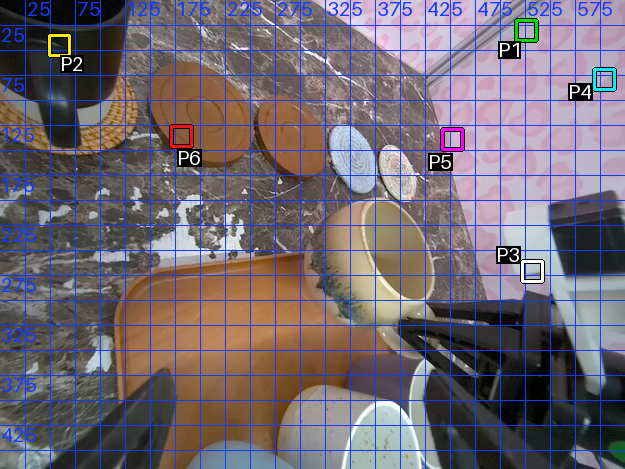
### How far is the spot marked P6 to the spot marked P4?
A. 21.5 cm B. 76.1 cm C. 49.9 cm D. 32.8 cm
B. 76.1 cm

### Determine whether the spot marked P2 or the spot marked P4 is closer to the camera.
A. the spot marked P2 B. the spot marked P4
A. the spot marked P2

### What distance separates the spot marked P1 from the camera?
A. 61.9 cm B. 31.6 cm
A. 61.9 cm

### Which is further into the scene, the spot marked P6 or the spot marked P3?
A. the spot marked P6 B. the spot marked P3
A. the spot marked P6

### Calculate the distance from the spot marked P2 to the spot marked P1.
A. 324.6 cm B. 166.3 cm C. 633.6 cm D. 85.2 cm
D. 85.2 cm

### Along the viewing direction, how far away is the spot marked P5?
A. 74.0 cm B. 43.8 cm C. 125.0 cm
A. 74.0 cm

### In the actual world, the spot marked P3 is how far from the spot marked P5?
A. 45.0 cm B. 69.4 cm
B. 69.4 cm

